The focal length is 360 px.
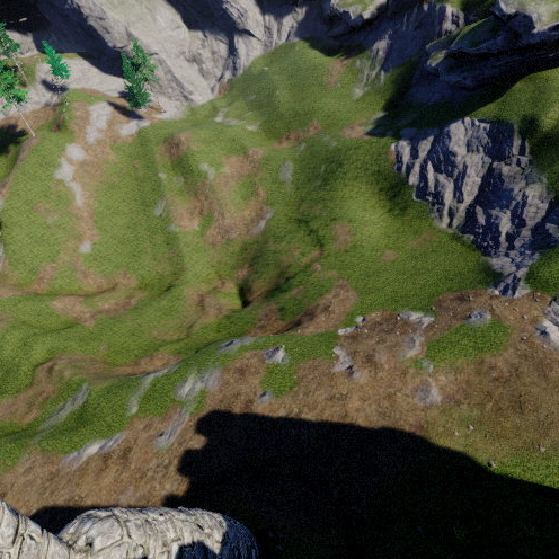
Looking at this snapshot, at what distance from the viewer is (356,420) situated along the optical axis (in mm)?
20791

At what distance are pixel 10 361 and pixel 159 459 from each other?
21657 mm

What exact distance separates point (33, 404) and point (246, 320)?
19879 mm

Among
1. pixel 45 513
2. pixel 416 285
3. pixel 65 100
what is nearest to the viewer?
pixel 45 513

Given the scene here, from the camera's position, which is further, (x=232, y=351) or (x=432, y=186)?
(x=432, y=186)

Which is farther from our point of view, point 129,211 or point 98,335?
point 129,211

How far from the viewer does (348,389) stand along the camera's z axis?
22.5m

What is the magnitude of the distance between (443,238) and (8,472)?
131ft

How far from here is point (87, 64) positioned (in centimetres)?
6552

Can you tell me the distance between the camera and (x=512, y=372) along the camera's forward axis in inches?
818

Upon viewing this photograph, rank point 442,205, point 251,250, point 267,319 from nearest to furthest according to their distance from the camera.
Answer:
point 267,319 < point 442,205 < point 251,250

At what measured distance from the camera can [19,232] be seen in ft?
147

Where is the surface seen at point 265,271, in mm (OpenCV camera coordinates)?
(-1781, -1051, 41819)

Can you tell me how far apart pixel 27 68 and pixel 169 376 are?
67.8m

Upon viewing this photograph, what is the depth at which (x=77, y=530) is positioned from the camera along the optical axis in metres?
9.20

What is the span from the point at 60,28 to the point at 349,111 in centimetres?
6208

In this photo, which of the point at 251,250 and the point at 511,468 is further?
the point at 251,250

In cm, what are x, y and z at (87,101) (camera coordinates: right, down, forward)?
(-3408, -3147, 5969)

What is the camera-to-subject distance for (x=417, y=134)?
42.1 meters

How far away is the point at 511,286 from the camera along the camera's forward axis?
2630 cm

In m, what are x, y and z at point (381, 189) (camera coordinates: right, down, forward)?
(11.81, -10.63, 43.22)

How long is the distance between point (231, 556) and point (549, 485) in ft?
44.0
